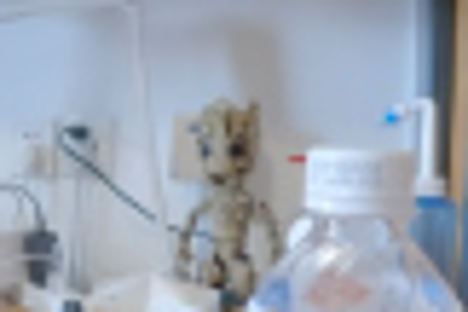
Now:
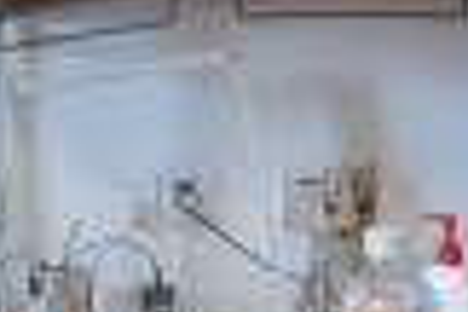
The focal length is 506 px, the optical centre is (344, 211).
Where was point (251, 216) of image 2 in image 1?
[141, 165]
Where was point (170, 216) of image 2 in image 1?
[64, 164]
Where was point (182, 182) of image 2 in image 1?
[76, 127]
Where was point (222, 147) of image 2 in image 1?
[118, 91]
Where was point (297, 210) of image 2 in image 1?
[184, 159]
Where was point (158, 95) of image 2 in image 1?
[62, 37]
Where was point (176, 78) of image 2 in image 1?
[80, 20]
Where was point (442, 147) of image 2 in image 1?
[350, 98]
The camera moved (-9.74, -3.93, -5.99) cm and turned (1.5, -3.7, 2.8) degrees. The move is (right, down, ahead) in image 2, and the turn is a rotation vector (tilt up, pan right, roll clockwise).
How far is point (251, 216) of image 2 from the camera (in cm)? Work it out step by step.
In image 1: (141, 165)
Lens distortion: too large to triangulate
Depth by eye ≈ 71.3 cm
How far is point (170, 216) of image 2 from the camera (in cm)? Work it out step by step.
In image 1: (64, 164)
Lens distortion: too large to triangulate
Depth by eye ≈ 70.6 cm
